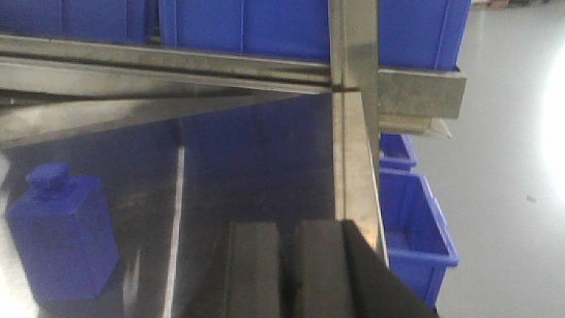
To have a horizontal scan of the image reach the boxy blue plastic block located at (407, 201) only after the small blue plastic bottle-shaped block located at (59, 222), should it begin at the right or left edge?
left
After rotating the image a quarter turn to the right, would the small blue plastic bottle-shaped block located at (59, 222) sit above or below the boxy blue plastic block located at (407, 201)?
above
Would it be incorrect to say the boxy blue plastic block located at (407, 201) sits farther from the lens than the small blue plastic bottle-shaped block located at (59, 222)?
no
